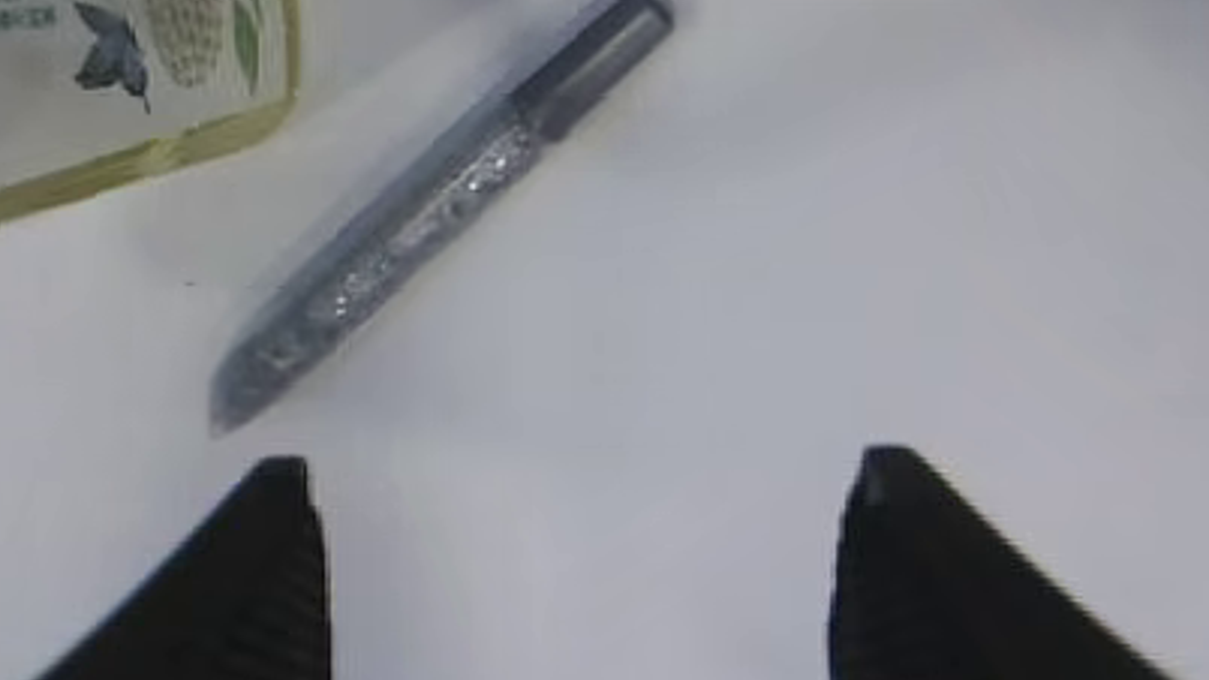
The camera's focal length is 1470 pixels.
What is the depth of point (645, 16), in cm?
27.5
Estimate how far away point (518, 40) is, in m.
0.292
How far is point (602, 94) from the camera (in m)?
0.283
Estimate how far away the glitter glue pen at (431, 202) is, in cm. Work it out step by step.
Physical span: about 1.8 cm
Endpoints: (400, 170), (461, 233)
Span in the image = sqrt((461 - 400)^2 + (233 - 170)^2) = 88 px
Depth = focal length * physical span / span in the image = 1470 * 1.8 / 88 = 30.1 cm
